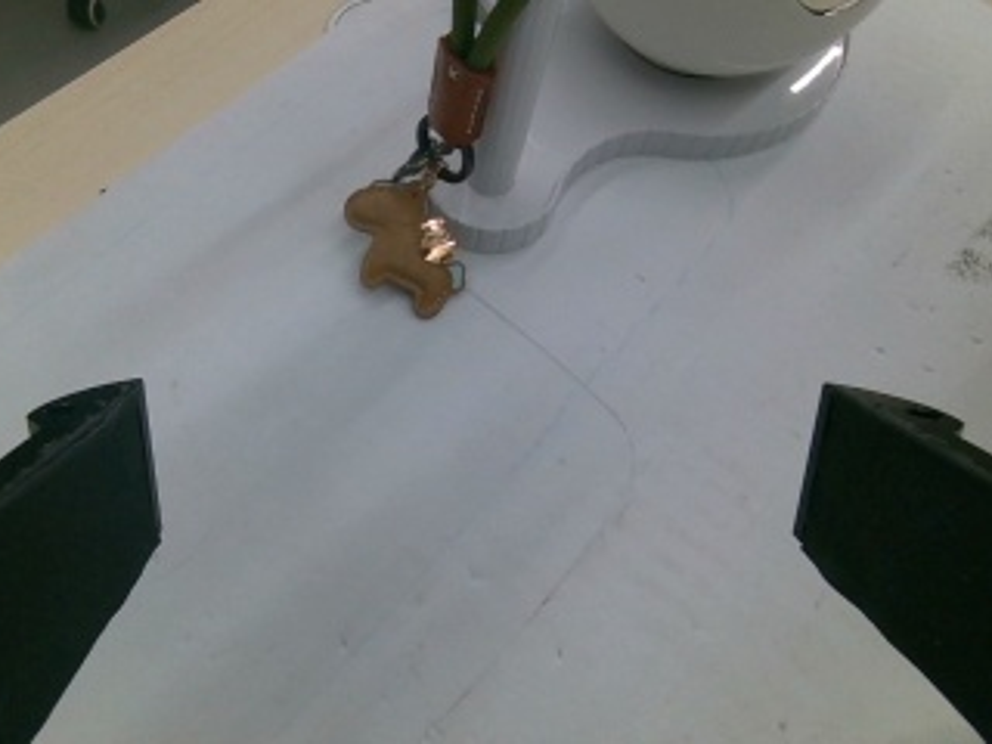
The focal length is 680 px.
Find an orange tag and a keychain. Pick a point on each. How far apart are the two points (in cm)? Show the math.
Orange tag: pixel (460, 85), depth ≈ 21.3 cm
Keychain: pixel (410, 261), depth ≈ 26.6 cm
Difference in the image plane ≈ 5.0 cm
Depth difference = 26.6 - 21.3 = 5.3 cm
Straight-line distance = √(difference in the image plane² + depth difference²) = √(5.0² + 5.3²) = 7.3 cm
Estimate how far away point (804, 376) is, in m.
0.27
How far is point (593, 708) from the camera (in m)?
0.22
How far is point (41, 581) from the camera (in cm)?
6.4
